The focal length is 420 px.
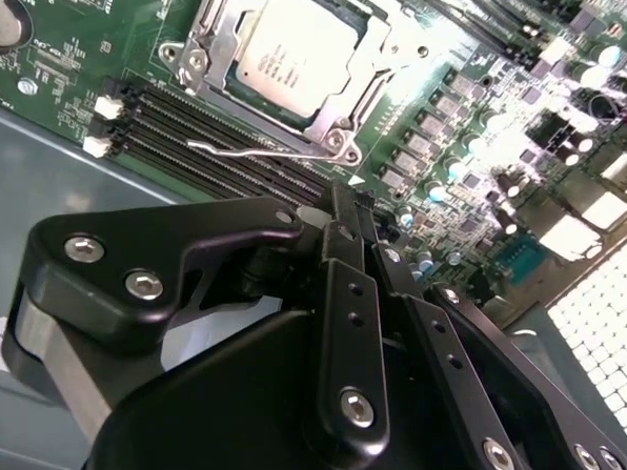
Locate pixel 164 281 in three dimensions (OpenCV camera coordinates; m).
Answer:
(-0.026, 0.008, 0.074)

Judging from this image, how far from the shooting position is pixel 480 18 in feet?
0.546

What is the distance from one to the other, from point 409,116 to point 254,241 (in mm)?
122

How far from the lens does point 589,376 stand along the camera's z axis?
0.560ft

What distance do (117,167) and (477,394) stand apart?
0.629ft

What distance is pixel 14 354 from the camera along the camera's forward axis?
7.7cm

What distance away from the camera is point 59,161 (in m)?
0.193

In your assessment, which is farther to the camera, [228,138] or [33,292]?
[228,138]

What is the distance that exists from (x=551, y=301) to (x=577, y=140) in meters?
0.077

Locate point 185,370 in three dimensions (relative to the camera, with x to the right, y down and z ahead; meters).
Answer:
(-0.020, 0.022, 0.066)

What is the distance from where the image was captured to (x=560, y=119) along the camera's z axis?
0.185m

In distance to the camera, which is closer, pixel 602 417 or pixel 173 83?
pixel 602 417

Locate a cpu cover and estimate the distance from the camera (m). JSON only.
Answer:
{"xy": [204, 33], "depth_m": 0.169}

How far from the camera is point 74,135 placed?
20.0cm

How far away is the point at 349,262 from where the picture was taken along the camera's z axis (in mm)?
107

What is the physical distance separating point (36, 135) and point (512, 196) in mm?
229

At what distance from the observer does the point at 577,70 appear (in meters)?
0.177

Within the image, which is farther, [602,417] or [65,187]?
[65,187]
